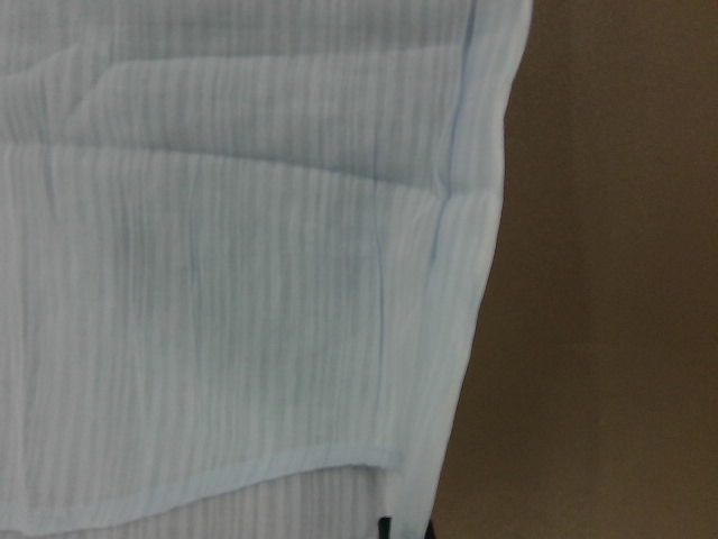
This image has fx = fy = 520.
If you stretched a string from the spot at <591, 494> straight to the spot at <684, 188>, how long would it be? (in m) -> 0.102 meters
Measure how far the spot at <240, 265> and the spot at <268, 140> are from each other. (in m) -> 0.040 meters
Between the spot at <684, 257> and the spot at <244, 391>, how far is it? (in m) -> 0.145 meters
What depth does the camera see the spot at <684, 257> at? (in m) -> 0.160 meters
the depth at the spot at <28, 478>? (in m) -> 0.173 meters
